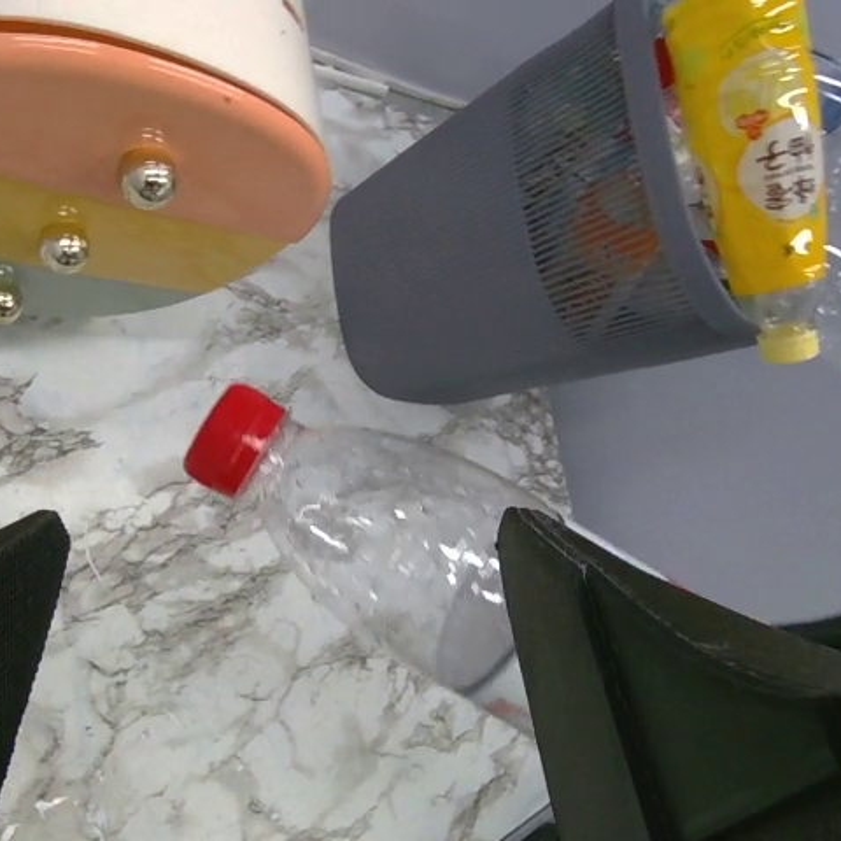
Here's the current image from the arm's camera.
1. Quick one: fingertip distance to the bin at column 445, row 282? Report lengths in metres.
0.440 m
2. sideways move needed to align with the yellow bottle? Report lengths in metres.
right: 0.250 m
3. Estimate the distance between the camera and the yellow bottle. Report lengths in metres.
0.409 m
